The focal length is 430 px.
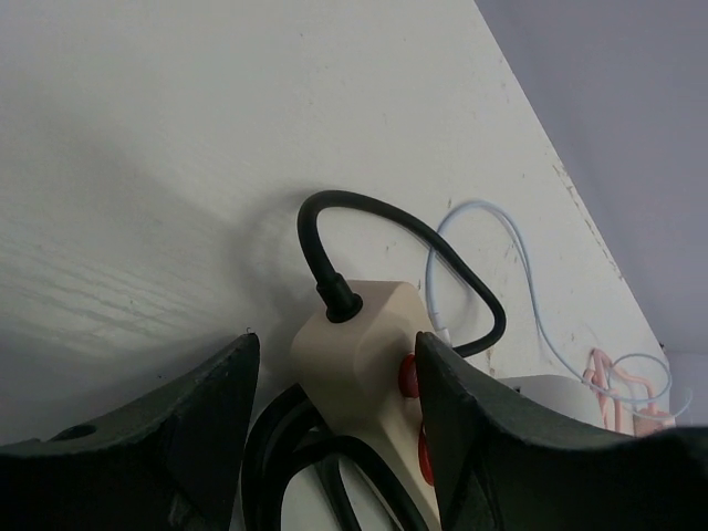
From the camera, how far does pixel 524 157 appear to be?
0.36 metres

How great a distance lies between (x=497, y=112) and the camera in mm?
325

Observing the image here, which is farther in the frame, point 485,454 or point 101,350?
point 101,350

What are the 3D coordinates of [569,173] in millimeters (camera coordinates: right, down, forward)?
(232, -107, 479)

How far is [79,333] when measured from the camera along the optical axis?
11.4cm

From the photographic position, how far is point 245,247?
0.15 m

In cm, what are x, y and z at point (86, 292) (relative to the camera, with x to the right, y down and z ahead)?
(-7.5, 0.6, 11.6)

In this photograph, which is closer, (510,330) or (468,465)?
(468,465)

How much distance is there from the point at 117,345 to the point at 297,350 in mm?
51

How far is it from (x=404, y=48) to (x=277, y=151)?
119 mm

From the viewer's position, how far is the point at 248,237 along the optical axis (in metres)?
0.16

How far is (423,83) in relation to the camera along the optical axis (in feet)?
0.82

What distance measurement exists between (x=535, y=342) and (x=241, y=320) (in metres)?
0.28

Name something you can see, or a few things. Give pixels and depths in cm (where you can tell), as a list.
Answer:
- strip [357, 326]: 13.5 cm
- red switch [406, 376]: 14.0 cm
- thin white wire [526, 256]

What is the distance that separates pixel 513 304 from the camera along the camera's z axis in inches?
12.86

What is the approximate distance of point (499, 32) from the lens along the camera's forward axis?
34.9cm

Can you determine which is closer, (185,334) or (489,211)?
(185,334)

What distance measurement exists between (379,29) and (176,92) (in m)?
0.13
